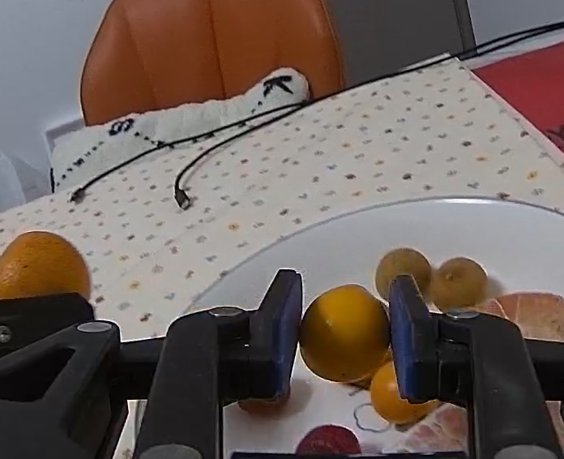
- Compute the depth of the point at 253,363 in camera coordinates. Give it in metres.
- 0.10 metres.
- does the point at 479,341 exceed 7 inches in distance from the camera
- No.
